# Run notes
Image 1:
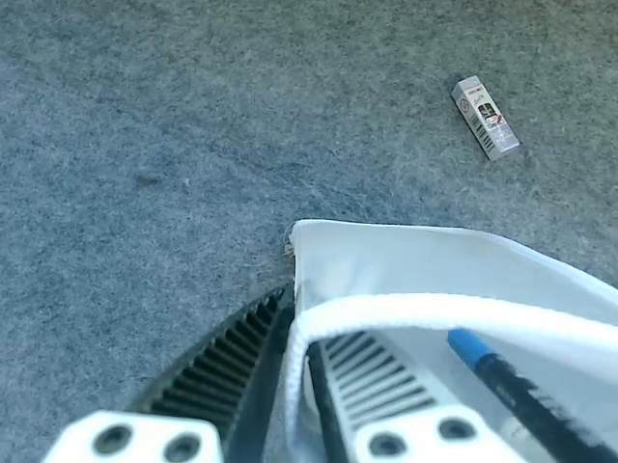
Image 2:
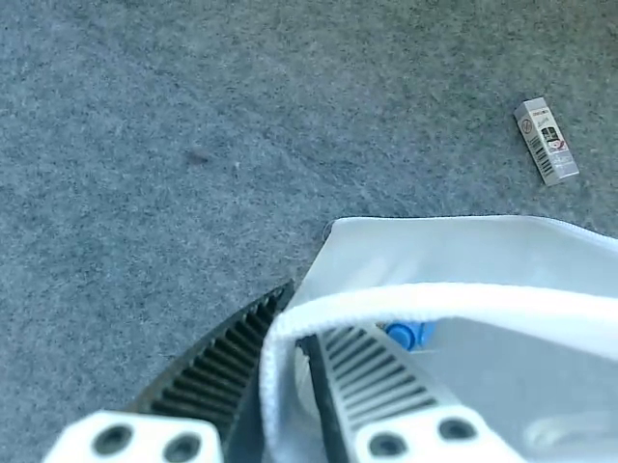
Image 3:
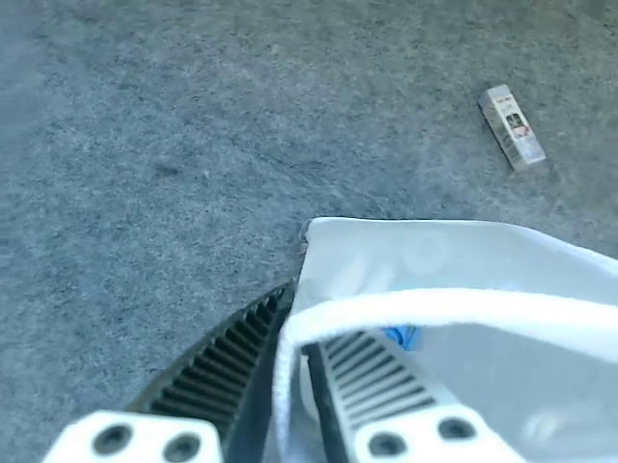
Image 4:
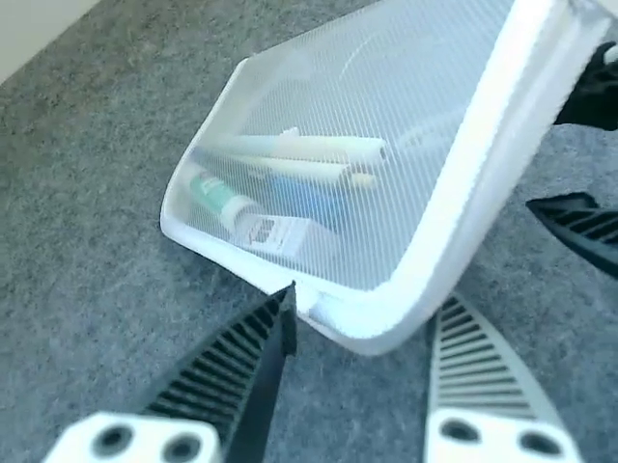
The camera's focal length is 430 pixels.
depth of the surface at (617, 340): 7.3 in.
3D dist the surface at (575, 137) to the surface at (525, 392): 7.2 in.
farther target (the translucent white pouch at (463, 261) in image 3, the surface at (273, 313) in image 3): The translucent white pouch at (463, 261) in image 3.
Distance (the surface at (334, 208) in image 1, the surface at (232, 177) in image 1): 2.9 in.
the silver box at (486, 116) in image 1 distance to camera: 11.6 in.
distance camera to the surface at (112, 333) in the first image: 10.6 in.
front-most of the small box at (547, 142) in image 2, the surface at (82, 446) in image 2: The surface at (82, 446) in image 2.
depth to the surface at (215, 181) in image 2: 11.5 in.
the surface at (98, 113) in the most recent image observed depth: 12.9 in.
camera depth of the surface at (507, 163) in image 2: 11.7 in.
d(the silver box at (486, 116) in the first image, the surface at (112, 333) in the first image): 11.0 in.
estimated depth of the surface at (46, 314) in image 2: 10.5 in.
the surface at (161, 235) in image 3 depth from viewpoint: 11.1 in.
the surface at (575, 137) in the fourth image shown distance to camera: 8.8 in.
